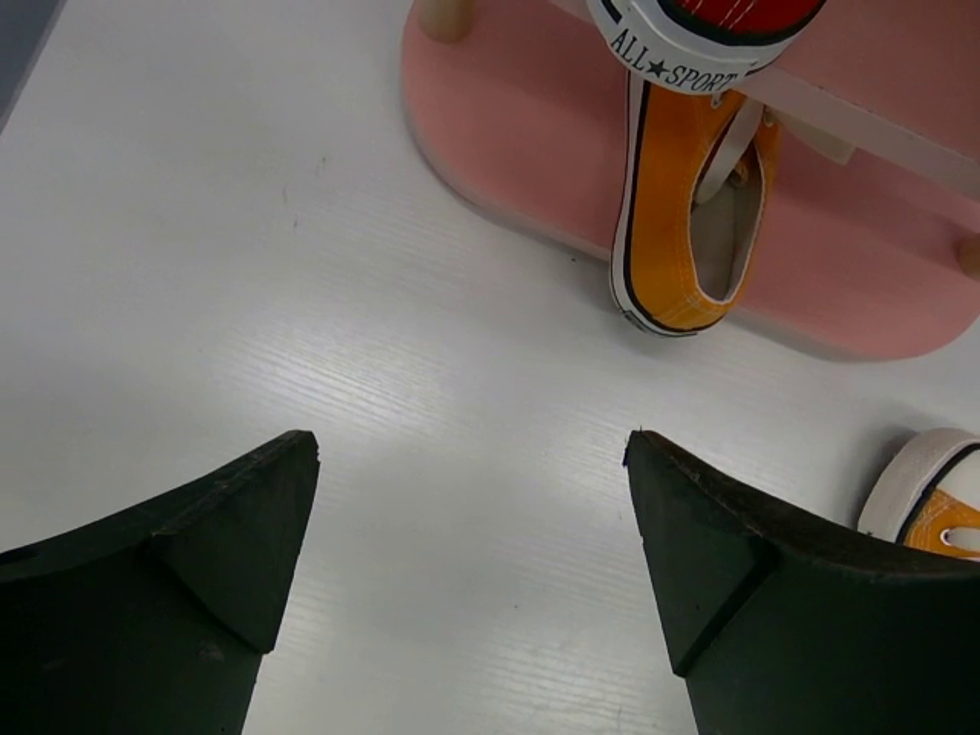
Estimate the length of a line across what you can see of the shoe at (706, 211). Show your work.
Physical span ~ 6.8 cm
Edges: (623, 203), (761, 217)
Span in pixels = sqrt((761 - 623)**2 + (217 - 203)**2) = 139 px
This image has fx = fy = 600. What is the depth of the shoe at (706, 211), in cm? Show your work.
Distance from the camera = focal length * physical span / span in pixels = 600 * 6.8 / 139 = 29.4 cm
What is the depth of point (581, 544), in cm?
34.6
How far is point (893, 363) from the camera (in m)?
0.390
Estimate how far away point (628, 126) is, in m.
0.336
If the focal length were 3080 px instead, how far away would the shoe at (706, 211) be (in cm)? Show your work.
Distance from the camera = focal length * physical span / span in pixels = 3080 * 6.8 / 139 = 150.7 cm
